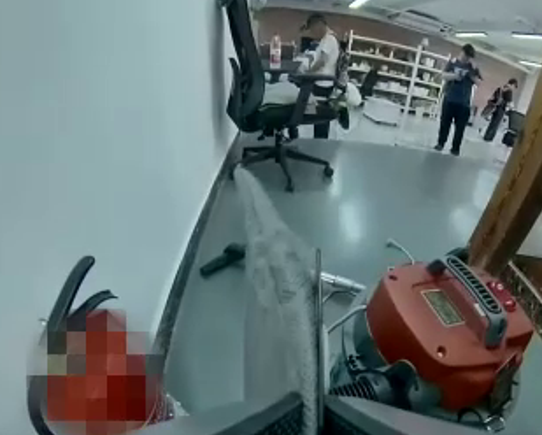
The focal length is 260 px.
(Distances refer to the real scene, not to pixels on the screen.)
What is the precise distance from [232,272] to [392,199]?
1143 mm

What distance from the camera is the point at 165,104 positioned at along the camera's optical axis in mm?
775

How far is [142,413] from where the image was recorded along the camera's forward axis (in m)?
0.278

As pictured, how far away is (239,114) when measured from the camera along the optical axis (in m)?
1.461

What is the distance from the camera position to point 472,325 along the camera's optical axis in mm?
252

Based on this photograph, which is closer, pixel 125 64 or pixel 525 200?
pixel 125 64

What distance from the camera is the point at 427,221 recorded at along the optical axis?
136.2 cm

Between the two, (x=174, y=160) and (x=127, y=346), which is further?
(x=174, y=160)

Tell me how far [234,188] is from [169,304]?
97.9 centimetres

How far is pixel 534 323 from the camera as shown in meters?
0.680

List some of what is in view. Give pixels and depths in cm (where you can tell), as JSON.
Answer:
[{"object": "office chair", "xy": [260, 92], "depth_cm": 136.0}, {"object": "bag", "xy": [285, 302]}]

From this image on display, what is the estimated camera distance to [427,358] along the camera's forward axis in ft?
0.739

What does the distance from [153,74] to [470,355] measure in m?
0.883

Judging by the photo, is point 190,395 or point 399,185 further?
point 399,185

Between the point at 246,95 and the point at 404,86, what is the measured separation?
19.857ft

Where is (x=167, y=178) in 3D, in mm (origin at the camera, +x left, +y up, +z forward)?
(317, 126, 815)

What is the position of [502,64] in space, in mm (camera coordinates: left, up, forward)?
(-4449, 3405, 3954)

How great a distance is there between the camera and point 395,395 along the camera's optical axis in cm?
22.5
